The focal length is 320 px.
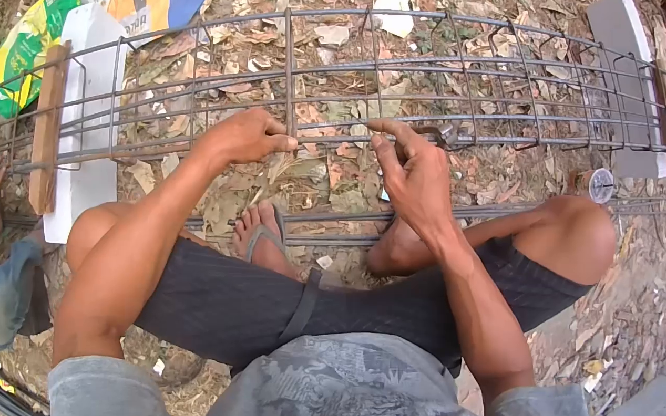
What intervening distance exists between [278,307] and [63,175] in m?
0.52

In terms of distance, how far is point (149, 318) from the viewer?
373 millimetres

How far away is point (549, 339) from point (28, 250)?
4.799 feet

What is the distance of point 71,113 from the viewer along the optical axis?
1.630 ft

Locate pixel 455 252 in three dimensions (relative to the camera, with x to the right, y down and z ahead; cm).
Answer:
(14.0, 5.1, 34.6)

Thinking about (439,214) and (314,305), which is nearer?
(439,214)

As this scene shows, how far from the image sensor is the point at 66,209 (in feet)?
1.64

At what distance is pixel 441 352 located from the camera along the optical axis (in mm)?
451

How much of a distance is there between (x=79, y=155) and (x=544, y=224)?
0.83 meters

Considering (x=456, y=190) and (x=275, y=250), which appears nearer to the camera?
(x=275, y=250)

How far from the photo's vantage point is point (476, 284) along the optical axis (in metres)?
0.35

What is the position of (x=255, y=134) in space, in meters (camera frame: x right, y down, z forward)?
(-0.091, -0.087, 0.371)

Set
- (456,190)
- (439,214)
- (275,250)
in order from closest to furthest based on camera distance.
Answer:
(439,214) → (275,250) → (456,190)

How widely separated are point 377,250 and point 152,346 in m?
0.63

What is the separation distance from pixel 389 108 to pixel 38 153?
0.78 m

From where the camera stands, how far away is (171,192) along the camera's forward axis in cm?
30.7

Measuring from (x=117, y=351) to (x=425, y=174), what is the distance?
0.37 m

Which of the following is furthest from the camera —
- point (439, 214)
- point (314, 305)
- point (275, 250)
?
point (275, 250)

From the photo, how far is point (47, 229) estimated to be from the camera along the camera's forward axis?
494 mm

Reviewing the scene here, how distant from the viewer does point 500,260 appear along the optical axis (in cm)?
39.2

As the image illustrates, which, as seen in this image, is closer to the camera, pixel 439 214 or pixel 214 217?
pixel 439 214

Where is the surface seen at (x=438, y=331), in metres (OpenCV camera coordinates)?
(0.164, 0.187, 0.448)

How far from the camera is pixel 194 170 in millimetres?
318
